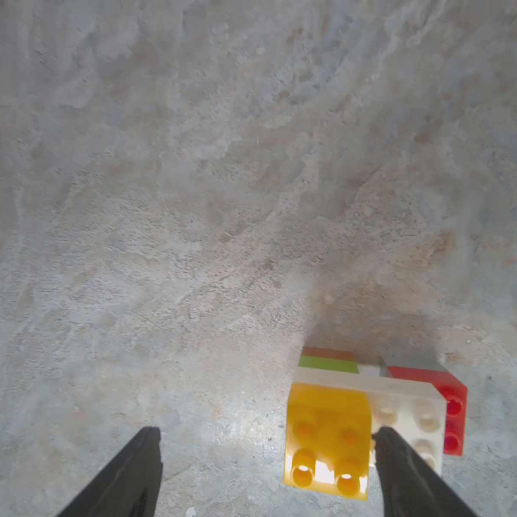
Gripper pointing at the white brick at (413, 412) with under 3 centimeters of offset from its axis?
no
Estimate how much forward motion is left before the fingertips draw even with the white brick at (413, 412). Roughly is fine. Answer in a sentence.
Projected onto the approach axis, the distance from the fingertips to the white brick at (413, 412) comes to 2 centimeters.
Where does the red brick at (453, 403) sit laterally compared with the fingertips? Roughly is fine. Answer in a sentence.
Relative to the jaws, the side-to-side position of the red brick at (453, 403) is 9 centimeters to the right.
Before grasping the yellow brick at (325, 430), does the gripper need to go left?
no
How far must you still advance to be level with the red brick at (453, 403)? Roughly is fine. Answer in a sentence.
Along the gripper's pointing direction, the red brick at (453, 403) lies ahead of the fingertips by 4 centimeters.
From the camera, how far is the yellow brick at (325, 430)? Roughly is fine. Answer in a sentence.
In this image, the depth of the yellow brick at (325, 430) is roughly 12 centimeters.
